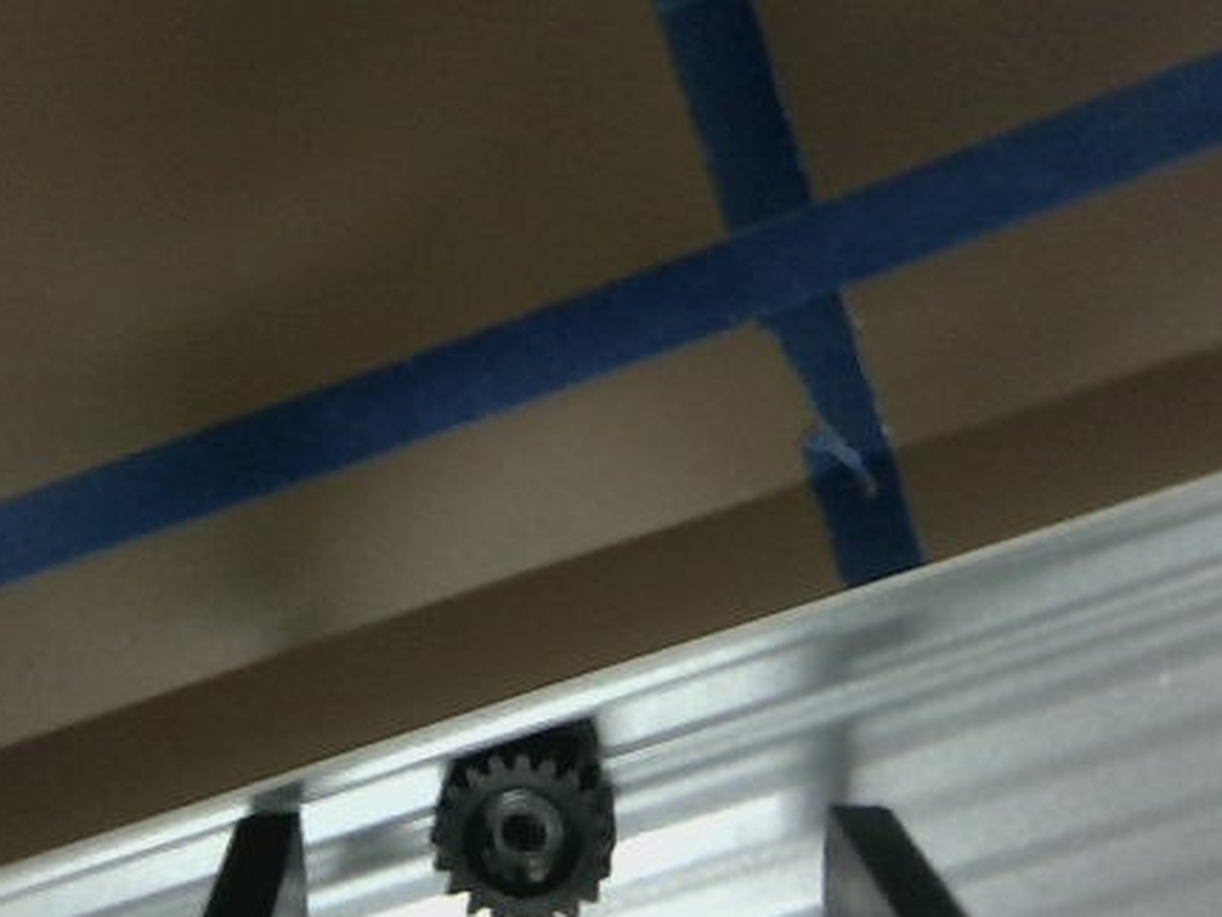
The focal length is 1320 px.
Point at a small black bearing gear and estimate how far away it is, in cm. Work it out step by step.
Location: (524, 819)
Edge pixels: (437, 859), (613, 813)
Span in pixels = √((613 - 437)² + (859 - 813)²) = 182 px
Physical span ≈ 2.1 cm
Depth = focal length × physical span / span in pixels = 1320 × 2.1 / 182 = 15.2 cm
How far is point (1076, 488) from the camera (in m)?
0.153
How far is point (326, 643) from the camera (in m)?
0.161
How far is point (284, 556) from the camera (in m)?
0.158
